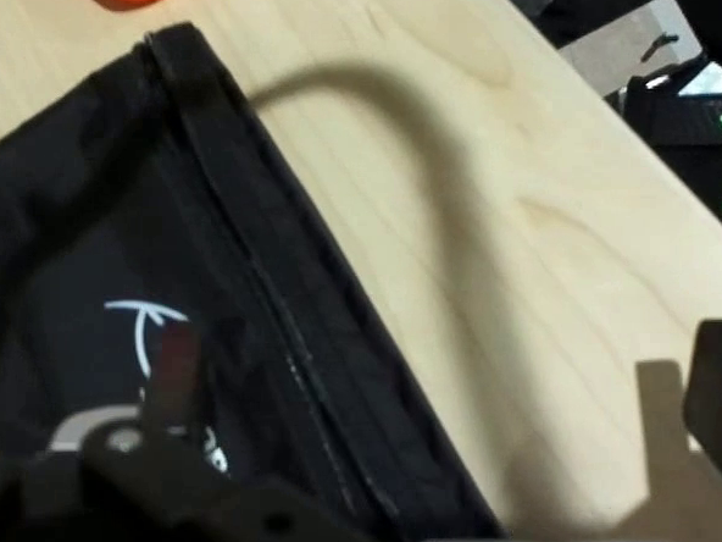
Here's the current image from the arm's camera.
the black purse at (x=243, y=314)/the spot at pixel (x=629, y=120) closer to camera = black purse at (x=243, y=314)
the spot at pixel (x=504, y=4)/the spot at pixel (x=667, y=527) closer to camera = spot at pixel (x=667, y=527)
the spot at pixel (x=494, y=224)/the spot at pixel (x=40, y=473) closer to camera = spot at pixel (x=40, y=473)
